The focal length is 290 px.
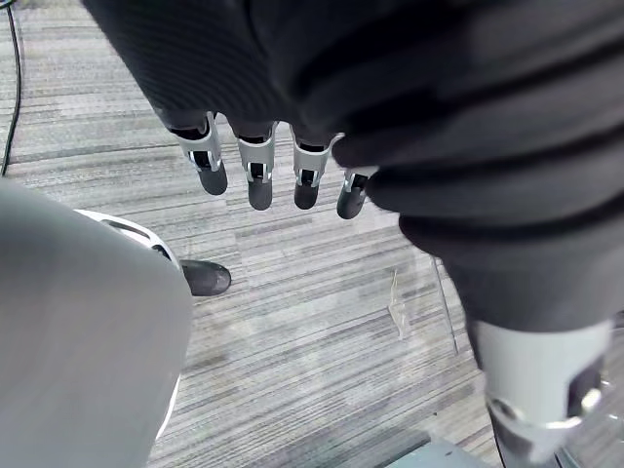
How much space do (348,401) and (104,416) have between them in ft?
2.068

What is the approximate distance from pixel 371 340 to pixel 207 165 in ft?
2.178

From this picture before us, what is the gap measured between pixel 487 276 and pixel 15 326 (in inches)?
5.97

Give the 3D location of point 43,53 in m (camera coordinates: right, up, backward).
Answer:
(-0.511, 0.350, -0.535)

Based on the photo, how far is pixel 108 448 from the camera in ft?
0.451

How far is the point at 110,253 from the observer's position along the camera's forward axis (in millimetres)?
149

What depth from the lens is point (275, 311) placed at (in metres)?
0.637

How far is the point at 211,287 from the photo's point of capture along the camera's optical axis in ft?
1.887

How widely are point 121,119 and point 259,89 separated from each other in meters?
0.653

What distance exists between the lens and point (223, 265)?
0.607m

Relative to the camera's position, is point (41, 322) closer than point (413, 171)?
No

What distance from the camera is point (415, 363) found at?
0.760m

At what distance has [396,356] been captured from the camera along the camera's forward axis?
740 mm

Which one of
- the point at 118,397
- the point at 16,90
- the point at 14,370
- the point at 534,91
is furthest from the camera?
the point at 16,90

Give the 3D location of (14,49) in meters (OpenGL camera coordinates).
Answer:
(-0.554, 0.350, -0.517)

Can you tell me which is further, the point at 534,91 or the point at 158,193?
the point at 158,193

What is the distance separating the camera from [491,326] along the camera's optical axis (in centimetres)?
7.6

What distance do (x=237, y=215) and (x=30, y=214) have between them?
0.521 meters

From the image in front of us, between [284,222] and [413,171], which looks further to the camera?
[284,222]

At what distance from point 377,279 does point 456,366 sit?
341mm

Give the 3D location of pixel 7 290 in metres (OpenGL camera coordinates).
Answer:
(-0.109, -0.017, -0.102)

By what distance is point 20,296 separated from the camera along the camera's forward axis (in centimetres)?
10.6

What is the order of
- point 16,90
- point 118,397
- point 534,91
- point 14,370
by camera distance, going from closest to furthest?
point 534,91 < point 14,370 < point 118,397 < point 16,90
